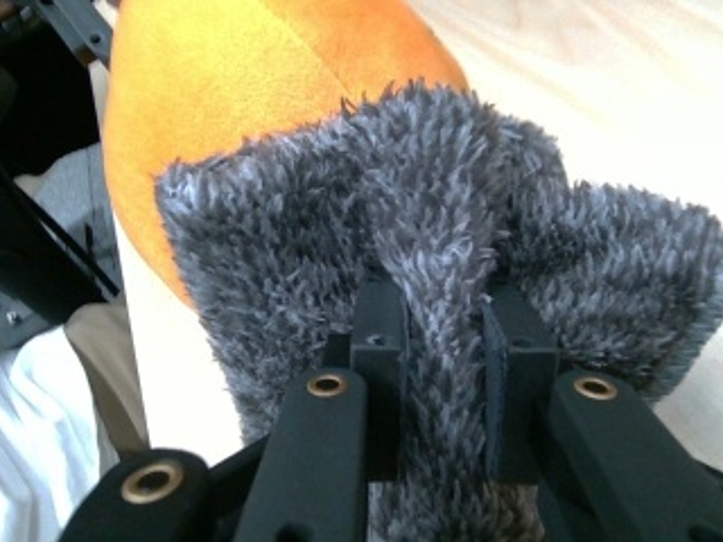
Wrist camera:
> At what distance from the camera does pixel (514, 190) appear? A rough figure will do.
~86 mm.
> At what distance from the camera does pixel (73, 163) appear? A rough figure will do.
~1672 mm.
> At what distance from the camera does pixel (611, 258) appear? A rough figure will do.
~82 mm.
> At what distance from the camera does pixel (263, 290) appear? A rough figure will do.
~88 mm.
